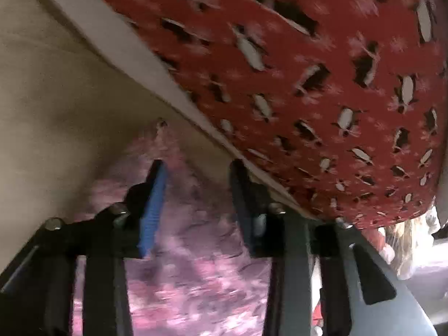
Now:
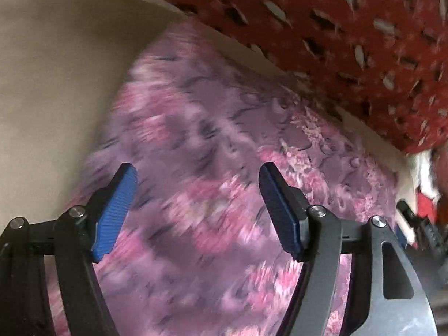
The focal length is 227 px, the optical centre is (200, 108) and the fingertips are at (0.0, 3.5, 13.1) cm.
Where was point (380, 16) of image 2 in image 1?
[363, 146]
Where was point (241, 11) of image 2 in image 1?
[226, 91]
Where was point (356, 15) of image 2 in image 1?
[341, 138]
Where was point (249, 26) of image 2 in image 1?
[228, 105]
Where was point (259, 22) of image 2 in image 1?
[240, 107]
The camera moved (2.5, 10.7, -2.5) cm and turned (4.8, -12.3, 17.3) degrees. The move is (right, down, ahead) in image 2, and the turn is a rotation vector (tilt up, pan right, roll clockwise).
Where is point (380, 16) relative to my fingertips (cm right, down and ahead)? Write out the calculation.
Same point in image 1: (363, 146)
Lens distortion: too large to triangulate
Estimated depth ≈ 19.1 cm
Right of the camera ≈ 21.6 cm
Down from the camera ≈ -11.1 cm
Offset = (right, down, depth) - fingertips = (21.6, -11.1, 19.1) - (0.0, 3.5, 13.1) = (21.6, -14.6, 6.0) cm
Is that point where the fingertips would close? no
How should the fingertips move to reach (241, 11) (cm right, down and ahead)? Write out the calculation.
Same point in image 1: (226, 91)
Lens distortion: too large to triangulate
Estimated depth ≈ 25.9 cm
Right of the camera ≈ 5.0 cm
Down from the camera ≈ -12.0 cm
Offset = (right, down, depth) - fingertips = (5.0, -12.0, 25.9) - (0.0, 3.5, 13.1) = (5.0, -15.5, 12.8) cm
Is that point where the fingertips would close? no
